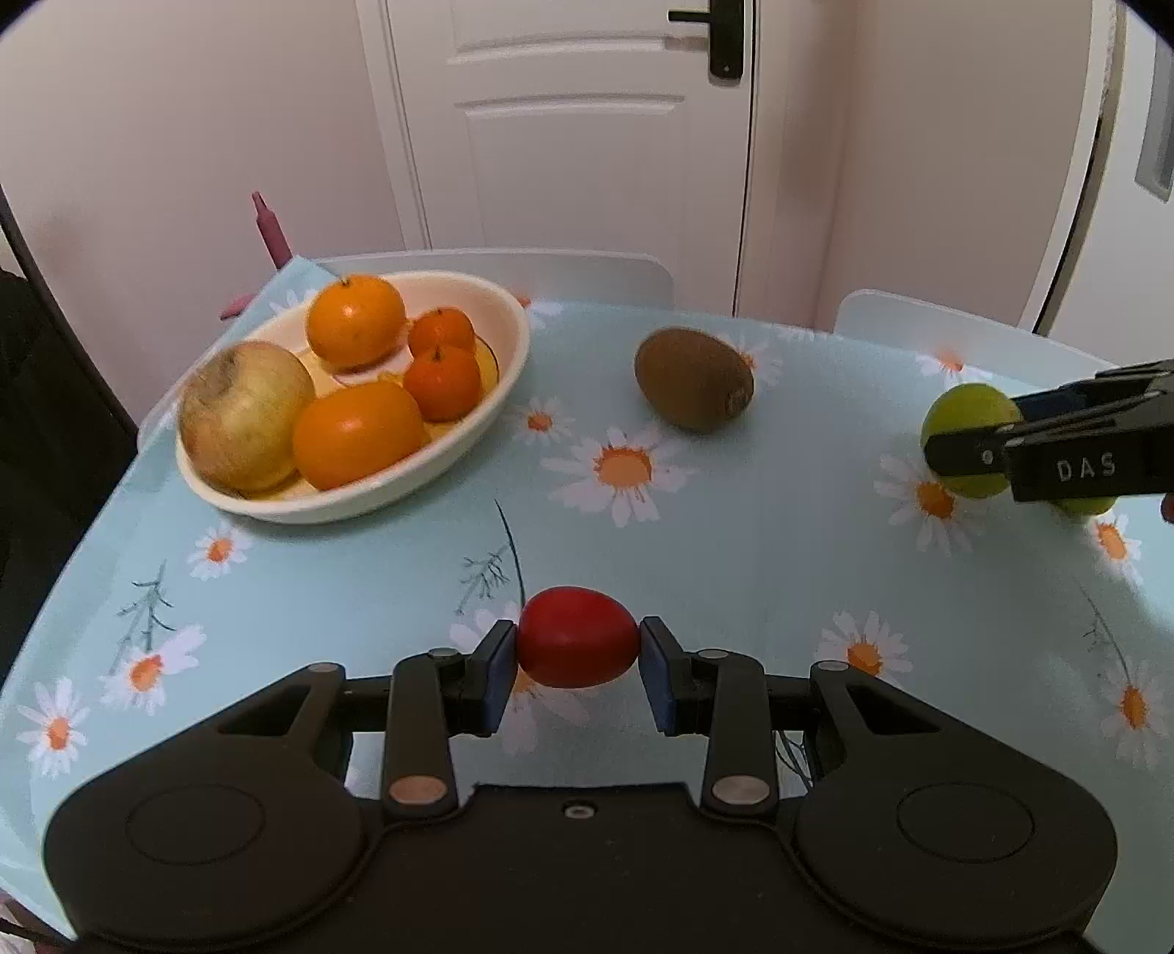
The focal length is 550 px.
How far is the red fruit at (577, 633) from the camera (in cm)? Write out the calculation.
Physical size ≈ 2.7 cm
Opposite edges: (577, 587), (577, 687)
Apparent size = 687 − 587 = 100 px
Distance = focal length × physical size / apparent size = 550 × 2.7 / 100 = 14.8 cm
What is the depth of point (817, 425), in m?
0.259
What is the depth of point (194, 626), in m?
0.202
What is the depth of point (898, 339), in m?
0.293
